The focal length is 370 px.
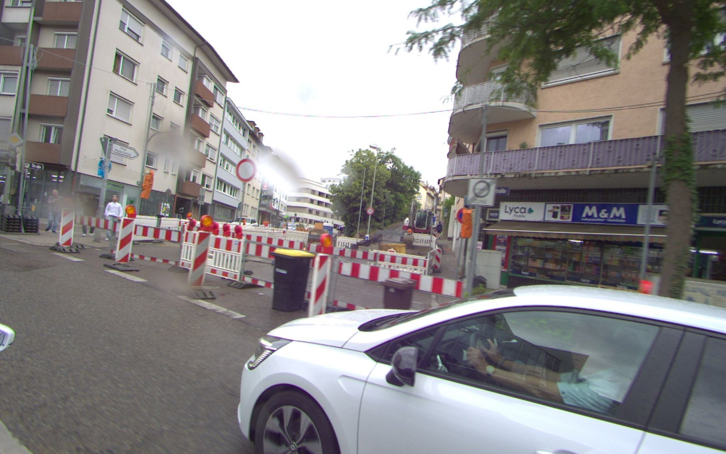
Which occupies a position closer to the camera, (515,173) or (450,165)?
(515,173)

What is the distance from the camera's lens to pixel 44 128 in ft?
80.0

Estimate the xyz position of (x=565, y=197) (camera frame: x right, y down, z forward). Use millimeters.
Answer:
(7283, -1379, 13568)

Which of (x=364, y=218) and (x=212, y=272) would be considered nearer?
(x=212, y=272)

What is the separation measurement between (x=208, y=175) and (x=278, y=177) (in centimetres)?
4188

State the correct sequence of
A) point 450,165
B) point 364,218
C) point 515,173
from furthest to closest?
point 364,218, point 450,165, point 515,173

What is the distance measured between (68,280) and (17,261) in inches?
98.2

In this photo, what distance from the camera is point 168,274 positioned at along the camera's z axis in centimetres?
912

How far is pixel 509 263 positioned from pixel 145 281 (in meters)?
13.2

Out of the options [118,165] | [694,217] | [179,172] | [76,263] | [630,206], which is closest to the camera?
[694,217]

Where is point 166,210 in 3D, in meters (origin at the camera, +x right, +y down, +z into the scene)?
(-16.83, -2.22, 31.65)

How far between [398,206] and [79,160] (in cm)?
3856

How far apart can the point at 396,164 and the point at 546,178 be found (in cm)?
4266

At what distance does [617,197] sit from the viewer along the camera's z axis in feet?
40.7

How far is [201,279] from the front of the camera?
7.12 m

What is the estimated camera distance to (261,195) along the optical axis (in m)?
64.7

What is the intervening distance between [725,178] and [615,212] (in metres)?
2.80

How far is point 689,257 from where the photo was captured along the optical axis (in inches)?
228

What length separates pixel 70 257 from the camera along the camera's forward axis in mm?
10631

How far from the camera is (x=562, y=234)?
39.9 feet

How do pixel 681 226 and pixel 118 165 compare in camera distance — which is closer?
pixel 681 226

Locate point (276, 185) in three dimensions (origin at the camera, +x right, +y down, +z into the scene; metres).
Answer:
(-18.55, -10.45, 79.04)

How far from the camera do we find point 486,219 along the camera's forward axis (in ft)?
51.8
